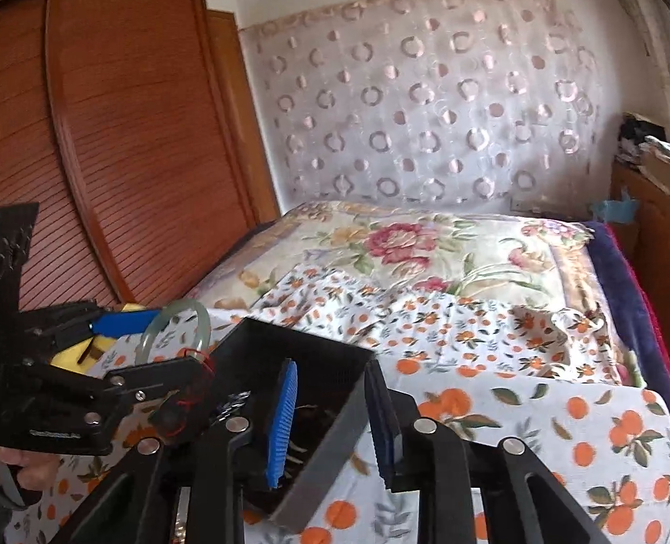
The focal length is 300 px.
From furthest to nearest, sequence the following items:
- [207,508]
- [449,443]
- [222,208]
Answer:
[222,208] → [449,443] → [207,508]

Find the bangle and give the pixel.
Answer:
[203, 315]

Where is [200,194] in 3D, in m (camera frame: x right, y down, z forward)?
(-0.529, -0.316, 1.063)

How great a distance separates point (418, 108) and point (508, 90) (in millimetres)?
600

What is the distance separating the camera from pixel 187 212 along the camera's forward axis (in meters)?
1.013

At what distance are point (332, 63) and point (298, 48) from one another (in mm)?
288

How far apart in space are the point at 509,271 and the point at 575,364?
400 mm

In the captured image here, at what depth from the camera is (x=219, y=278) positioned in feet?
2.964

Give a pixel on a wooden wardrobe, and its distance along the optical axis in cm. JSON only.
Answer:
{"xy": [116, 140], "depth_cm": 69.1}

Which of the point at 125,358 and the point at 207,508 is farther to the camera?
the point at 125,358

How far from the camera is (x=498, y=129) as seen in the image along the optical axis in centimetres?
146.6

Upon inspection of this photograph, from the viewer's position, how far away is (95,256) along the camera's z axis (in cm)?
69.8

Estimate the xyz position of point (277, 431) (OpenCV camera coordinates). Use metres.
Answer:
(-0.017, 0.047, 0.077)

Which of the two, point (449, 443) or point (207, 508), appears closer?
point (207, 508)

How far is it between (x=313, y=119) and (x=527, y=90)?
145.2cm

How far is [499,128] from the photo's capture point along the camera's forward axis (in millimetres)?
1459

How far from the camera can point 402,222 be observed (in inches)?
46.35

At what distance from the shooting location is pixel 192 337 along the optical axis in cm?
33.7

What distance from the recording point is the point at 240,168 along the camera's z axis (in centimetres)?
123.5
